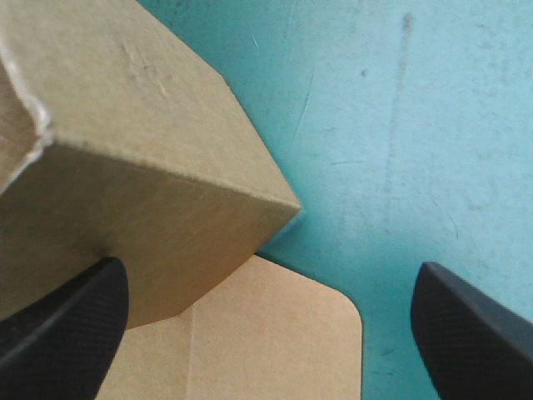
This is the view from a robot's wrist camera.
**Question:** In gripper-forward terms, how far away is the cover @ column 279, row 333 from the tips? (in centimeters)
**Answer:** 8.8 cm.

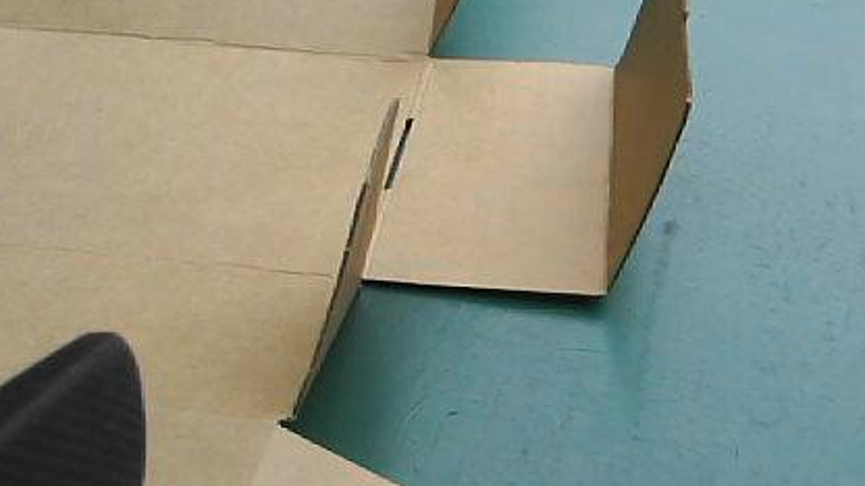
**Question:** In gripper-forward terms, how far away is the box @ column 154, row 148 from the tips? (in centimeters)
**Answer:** 35.3 cm.

